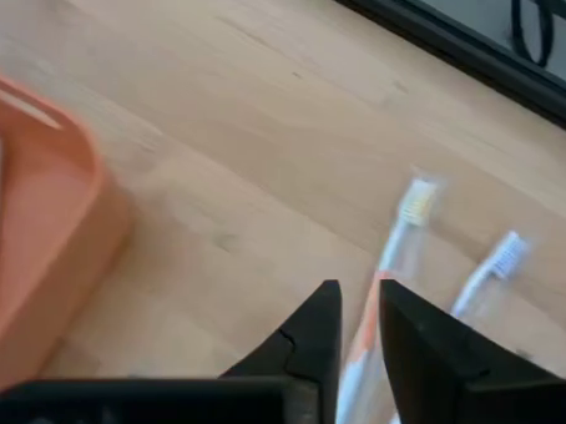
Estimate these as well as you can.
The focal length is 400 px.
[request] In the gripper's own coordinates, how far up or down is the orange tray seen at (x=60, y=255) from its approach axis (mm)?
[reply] down by 21
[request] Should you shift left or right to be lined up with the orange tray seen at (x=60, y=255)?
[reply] left
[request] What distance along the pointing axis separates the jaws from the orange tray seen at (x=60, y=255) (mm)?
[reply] 71
